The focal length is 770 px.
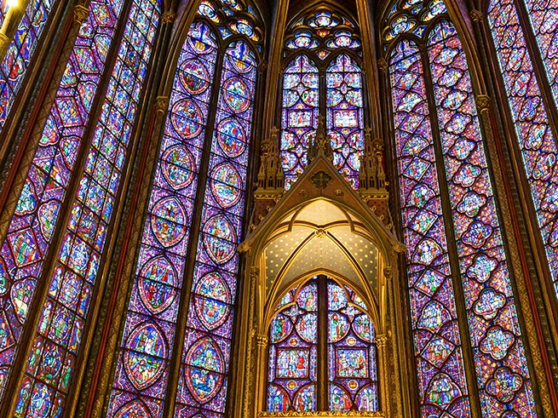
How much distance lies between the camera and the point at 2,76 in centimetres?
1144

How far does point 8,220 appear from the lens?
35.4ft

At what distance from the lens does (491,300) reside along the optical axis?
13.1 metres

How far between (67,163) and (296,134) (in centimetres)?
537

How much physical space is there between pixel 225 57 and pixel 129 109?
3369 mm

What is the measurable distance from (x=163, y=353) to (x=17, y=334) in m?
2.69

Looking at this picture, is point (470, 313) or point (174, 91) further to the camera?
point (174, 91)

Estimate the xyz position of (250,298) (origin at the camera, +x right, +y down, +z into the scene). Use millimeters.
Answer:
(-389, 1232, 10654)

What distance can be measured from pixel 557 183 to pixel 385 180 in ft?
9.80

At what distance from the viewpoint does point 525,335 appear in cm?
1189

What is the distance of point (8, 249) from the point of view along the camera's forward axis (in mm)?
11195

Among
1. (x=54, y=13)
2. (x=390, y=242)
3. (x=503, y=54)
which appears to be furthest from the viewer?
(x=503, y=54)

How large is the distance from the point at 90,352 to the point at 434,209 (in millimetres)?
6885

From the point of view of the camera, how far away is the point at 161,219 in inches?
561

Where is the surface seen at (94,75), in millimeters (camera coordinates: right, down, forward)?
(-3276, -2380, 13943)

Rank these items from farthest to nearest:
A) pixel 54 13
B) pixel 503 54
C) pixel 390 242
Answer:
1. pixel 503 54
2. pixel 54 13
3. pixel 390 242

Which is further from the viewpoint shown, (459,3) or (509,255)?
(459,3)

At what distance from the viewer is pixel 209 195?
49.5ft

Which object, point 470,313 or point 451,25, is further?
point 451,25

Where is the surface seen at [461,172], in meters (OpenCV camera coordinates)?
(3.54, -0.71, 14.83)

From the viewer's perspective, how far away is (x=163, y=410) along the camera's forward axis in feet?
40.6

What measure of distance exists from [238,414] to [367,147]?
499 centimetres

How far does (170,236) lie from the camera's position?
14.2 metres
